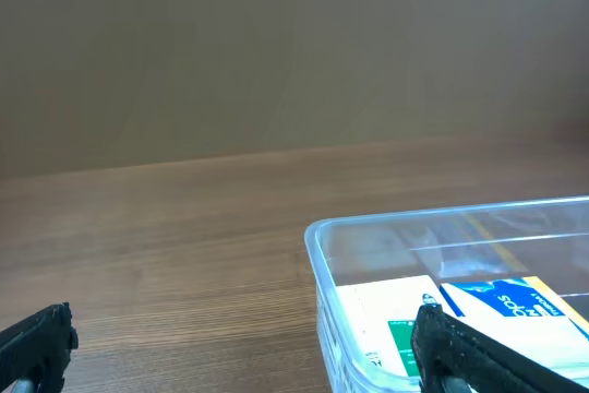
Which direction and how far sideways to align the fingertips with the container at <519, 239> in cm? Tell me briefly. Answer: Something like 22.7cm to the right.
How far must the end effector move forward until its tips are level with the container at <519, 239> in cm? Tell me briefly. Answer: Approximately 17.5cm.
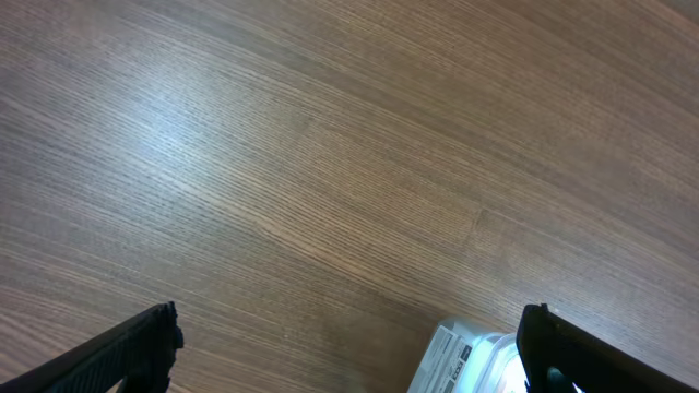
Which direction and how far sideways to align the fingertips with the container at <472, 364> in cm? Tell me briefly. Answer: Something like 7.3cm to the right.
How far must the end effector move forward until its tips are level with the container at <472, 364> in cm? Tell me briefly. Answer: Approximately 7.5cm.
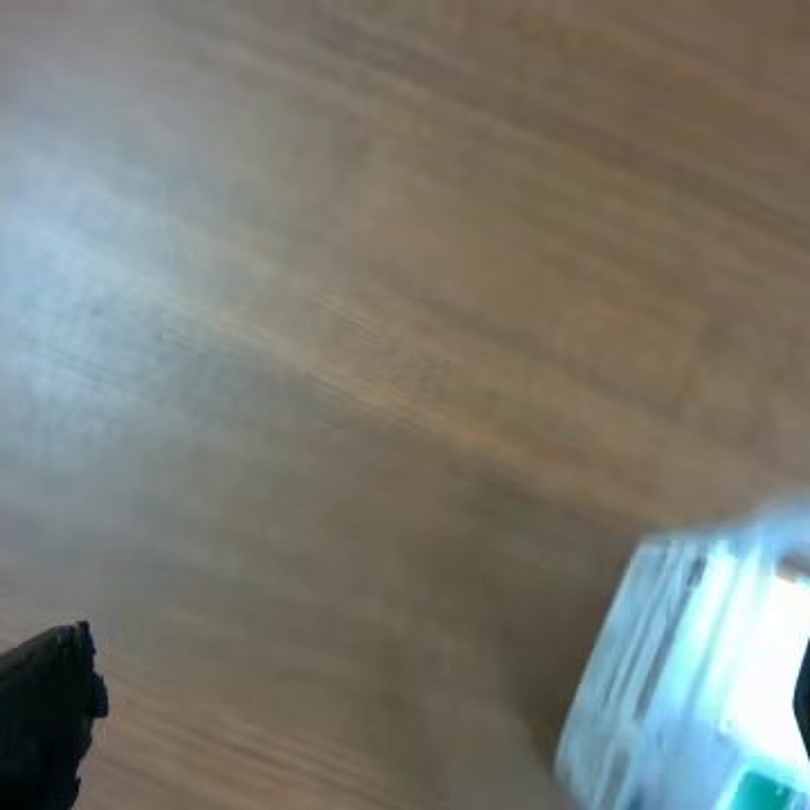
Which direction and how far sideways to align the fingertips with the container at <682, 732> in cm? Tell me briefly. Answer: Something like 7.0cm to the right.
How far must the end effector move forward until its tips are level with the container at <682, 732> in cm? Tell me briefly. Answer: Approximately 8.4cm.
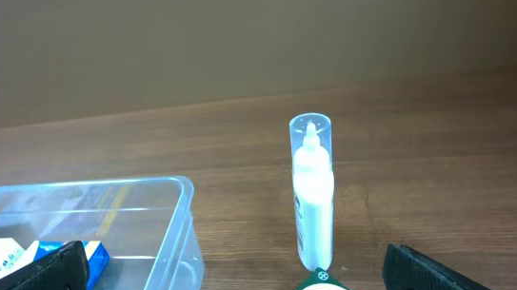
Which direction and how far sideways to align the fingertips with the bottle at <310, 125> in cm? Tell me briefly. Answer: Something like 4.5cm to the right.
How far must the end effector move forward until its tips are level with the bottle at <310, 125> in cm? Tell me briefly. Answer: Approximately 12.6cm.
